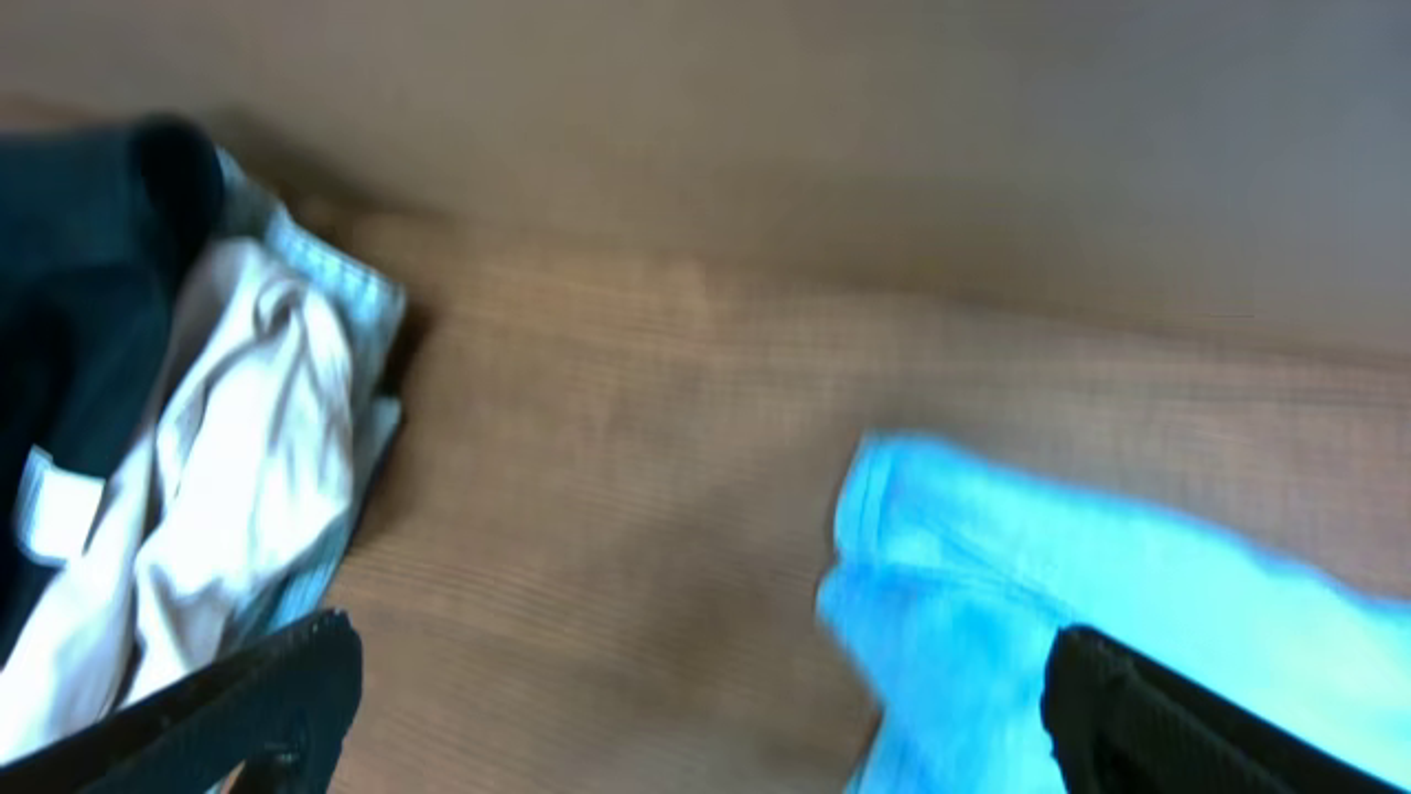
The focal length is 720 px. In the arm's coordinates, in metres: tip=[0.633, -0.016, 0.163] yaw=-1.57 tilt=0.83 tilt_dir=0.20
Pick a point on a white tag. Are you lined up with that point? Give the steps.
White tag: at (60, 495)
Spot straight below the gripper: (803, 657)
Gap right in the image ≈ -0.222 m
Gap up in the image ≈ 0.046 m
Image right, in the arm's axes = (cos(yaw), sin(yaw)) = (cos(-1.57), sin(-1.57)) = (0.001, -1.000)
Image up, in the arm's axes = (-sin(yaw), cos(yaw)) = (1.000, 0.001)
Move = gap right · image right + gap up · image up = -0.222 · (0.001, -1.000) + 0.046 · (1.000, 0.001) = (0.046, 0.222) m
Target = tip + move = (0.633, -0.016) + (0.046, 0.222) = (0.679, 0.206) m
Length of the move = √(0.046² + 0.222²) = 0.227 m
Lined up (within 0.02 m)? 0.227 ≥ 0.02, so no
